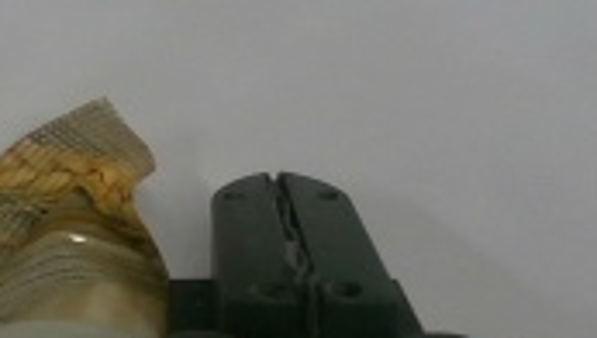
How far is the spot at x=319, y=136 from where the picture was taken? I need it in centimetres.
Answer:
Somewhere near 12.9 cm.
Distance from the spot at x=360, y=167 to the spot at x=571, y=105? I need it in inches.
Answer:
Roughly 1.6 in.
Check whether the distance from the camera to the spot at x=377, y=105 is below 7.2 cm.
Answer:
No.
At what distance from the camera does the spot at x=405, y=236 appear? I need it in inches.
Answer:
Close to 5.0 in.
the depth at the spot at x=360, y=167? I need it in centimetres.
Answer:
Looks like 12.8 cm.
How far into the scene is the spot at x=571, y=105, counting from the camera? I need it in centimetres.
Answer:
Roughly 13.8 cm.
